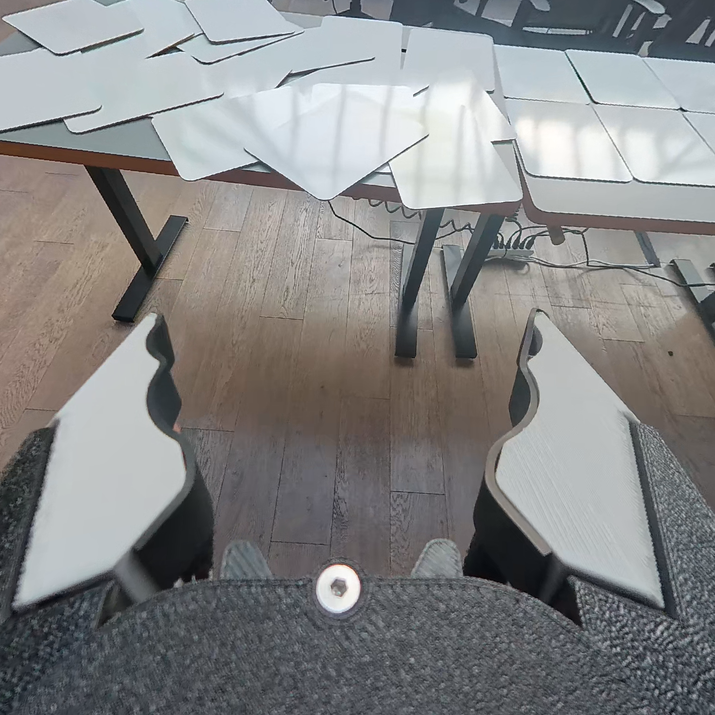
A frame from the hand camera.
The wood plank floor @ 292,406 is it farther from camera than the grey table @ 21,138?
Yes.

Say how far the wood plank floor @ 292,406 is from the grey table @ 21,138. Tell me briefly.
Approximately 911 mm.

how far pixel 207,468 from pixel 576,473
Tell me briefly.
Best guess: 1224 mm.

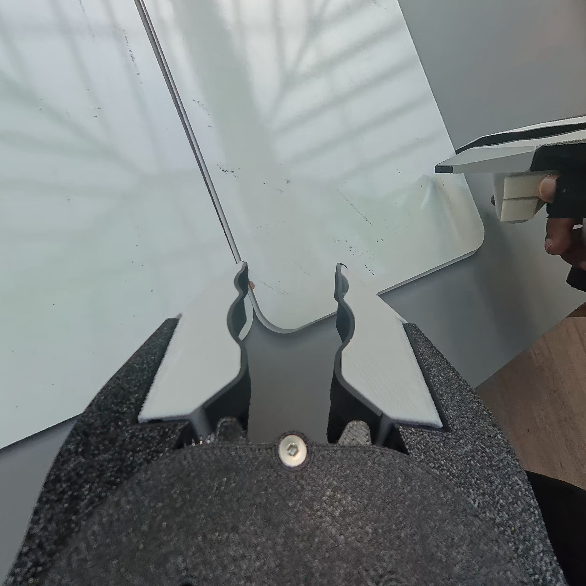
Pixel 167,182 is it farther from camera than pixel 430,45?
No.

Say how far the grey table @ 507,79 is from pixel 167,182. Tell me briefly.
Approximately 402 mm.

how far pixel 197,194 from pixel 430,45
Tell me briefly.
Best guess: 291 mm.

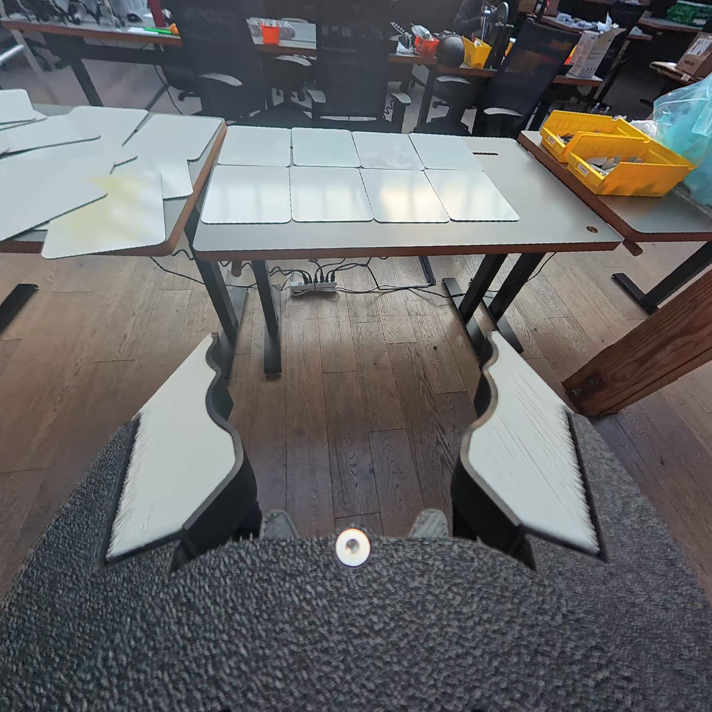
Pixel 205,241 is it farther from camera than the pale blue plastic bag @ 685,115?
No.

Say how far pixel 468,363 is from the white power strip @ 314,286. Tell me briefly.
Approximately 906 mm.

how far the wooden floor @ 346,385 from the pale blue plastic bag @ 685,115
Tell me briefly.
Best guess: 1456 mm.

